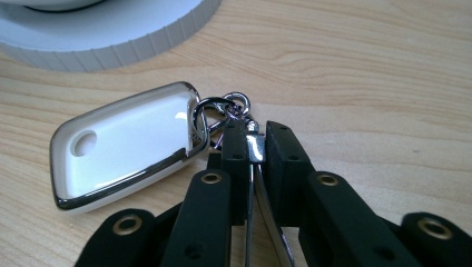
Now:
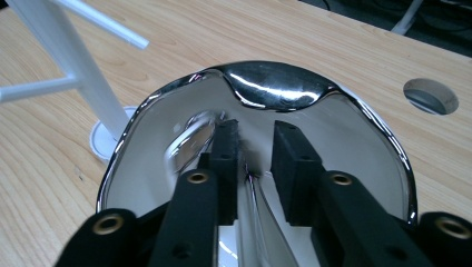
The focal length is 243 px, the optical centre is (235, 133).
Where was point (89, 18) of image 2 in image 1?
out of view
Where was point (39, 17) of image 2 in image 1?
out of view
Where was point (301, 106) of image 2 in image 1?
moved
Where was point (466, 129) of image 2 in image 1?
out of view
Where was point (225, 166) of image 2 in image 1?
on the gripper
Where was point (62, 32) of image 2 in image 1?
out of view
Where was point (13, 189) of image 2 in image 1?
out of view
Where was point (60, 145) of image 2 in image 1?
out of view
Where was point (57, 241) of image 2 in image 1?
out of view
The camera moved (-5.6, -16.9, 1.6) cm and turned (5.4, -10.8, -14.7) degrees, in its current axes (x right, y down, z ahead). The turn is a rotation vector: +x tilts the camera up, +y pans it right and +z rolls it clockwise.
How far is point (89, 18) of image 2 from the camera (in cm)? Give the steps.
Same point in image 1: out of view, so can't triangulate
Depth ≈ 11.9 cm
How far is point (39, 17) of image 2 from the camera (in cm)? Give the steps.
Same point in image 1: out of view, so can't triangulate
Depth ≈ 11.8 cm
